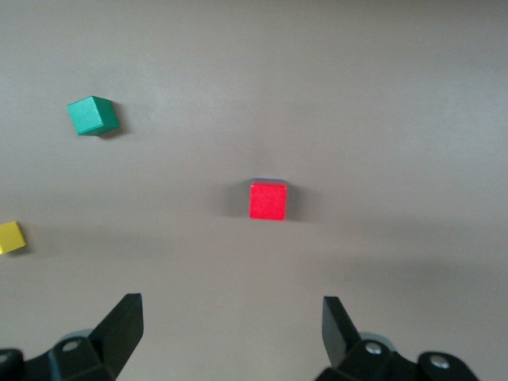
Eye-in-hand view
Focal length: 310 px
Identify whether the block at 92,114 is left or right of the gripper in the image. Left
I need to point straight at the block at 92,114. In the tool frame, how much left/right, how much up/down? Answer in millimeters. 244 millimeters to the left / 144 millimeters up
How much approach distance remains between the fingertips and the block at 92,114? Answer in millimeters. Approx. 339 millimeters
